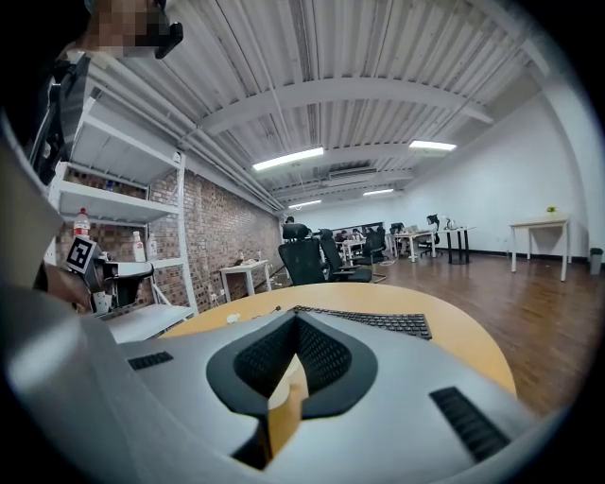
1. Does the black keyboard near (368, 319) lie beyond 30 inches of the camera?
no
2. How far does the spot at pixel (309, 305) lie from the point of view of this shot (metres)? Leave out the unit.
0.56
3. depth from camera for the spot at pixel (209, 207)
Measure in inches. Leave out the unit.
86
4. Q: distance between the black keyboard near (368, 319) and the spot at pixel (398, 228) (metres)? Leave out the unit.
4.60
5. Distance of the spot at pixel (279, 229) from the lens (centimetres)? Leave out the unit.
580
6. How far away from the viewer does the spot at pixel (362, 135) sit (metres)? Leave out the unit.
2.30
